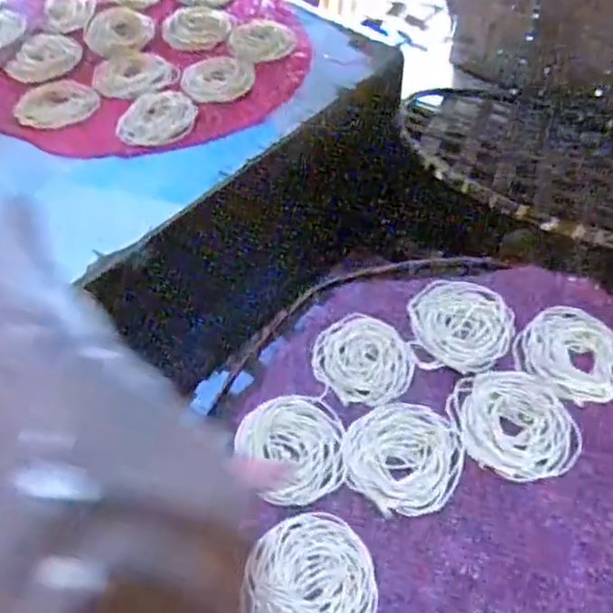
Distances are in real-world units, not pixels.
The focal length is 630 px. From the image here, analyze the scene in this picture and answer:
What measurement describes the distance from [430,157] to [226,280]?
21.6 cm

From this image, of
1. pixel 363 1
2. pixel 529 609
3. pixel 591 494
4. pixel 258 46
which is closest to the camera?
pixel 529 609

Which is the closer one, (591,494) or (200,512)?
(200,512)

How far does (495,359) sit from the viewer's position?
459mm

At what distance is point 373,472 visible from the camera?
408 mm

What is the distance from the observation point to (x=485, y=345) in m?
0.465

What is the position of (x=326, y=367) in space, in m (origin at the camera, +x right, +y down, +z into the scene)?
(0.015, 0.044, 0.452)

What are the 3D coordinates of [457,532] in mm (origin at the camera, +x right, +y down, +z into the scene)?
(93, 139, 390)

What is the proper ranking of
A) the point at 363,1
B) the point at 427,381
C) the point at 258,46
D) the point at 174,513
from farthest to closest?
the point at 363,1, the point at 258,46, the point at 427,381, the point at 174,513

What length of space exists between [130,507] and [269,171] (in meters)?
0.437

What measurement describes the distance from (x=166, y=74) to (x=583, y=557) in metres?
0.542

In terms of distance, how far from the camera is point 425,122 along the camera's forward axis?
0.654 meters

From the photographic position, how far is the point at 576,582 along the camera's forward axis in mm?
371

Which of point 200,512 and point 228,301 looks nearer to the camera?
point 200,512

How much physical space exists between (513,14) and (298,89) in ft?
1.101

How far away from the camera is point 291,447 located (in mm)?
421

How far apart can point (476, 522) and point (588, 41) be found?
59.6 cm

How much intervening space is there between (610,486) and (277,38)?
1.710 ft

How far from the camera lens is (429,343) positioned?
46.5 cm

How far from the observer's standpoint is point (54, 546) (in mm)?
131

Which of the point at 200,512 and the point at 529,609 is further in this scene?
the point at 529,609

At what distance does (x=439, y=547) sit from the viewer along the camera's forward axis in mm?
385

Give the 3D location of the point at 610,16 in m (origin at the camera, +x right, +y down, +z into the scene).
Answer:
(0.338, -0.322, 0.705)
